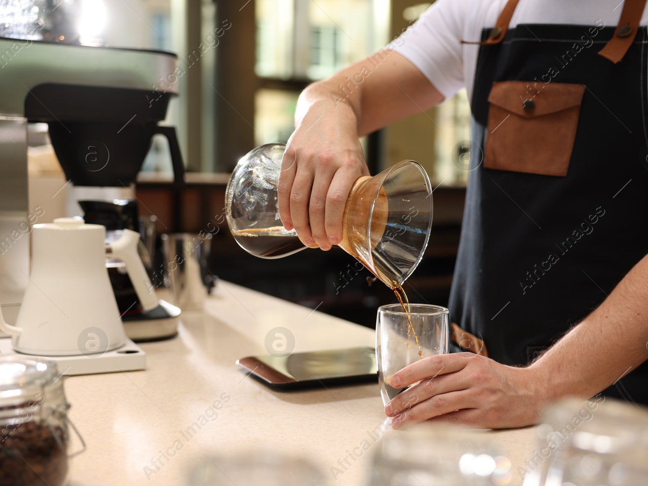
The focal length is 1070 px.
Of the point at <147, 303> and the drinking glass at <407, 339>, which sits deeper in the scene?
the point at <147, 303>

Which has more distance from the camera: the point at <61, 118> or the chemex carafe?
the point at <61, 118>

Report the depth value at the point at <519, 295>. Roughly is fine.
approx. 1.4 m

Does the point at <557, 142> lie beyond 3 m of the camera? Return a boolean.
false

